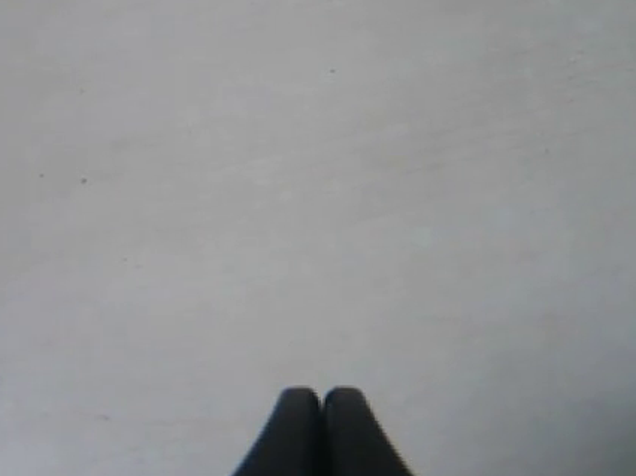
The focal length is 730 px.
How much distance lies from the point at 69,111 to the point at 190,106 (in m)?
0.05

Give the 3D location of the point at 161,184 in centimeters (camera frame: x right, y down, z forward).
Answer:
(-5.7, -1.9, 26.6)

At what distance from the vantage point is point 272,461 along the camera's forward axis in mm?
90

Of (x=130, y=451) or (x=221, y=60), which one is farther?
(x=221, y=60)

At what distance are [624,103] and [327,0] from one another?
12.3 cm

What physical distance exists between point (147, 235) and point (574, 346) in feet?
0.48

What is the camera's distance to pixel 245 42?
11.66 inches

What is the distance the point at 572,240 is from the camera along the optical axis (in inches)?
9.64

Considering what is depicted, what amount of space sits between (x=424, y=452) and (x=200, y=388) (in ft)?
0.23

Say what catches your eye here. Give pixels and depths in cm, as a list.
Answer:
- table (290,143): 27.1 cm

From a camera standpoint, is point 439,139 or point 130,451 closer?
point 130,451

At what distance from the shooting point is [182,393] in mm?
229

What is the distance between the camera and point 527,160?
0.26 meters

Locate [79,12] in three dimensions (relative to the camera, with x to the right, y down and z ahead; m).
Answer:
(-0.099, -0.094, 0.310)

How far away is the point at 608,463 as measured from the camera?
211 mm

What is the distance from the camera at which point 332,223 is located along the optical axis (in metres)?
0.25

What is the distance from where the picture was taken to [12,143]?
0.28 m

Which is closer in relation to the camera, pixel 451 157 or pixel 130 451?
pixel 130 451
